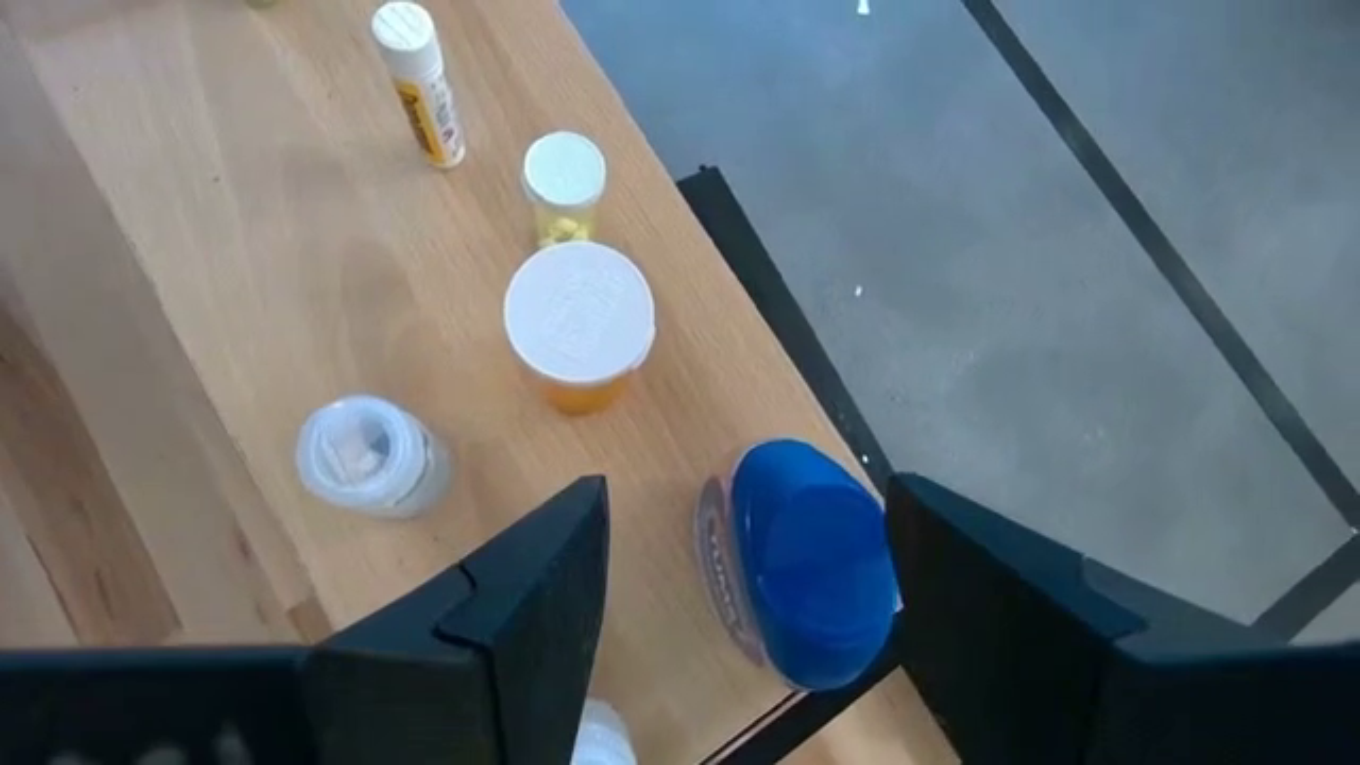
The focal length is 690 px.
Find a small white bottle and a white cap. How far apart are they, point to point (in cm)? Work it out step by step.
Small white bottle: pixel (440, 145), depth ≈ 26.5 cm
White cap: pixel (564, 158), depth ≈ 22.3 cm
Offset in the image plane ≈ 5.9 cm
Depth offset = 26.5 - 22.3 = 4.2 cm
Straight-line distance = √(offset in the image plane² + depth offset²) = √(5.9² + 4.2²) = 7.2 cm
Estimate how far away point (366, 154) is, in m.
0.28
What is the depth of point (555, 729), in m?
0.08
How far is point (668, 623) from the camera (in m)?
0.26
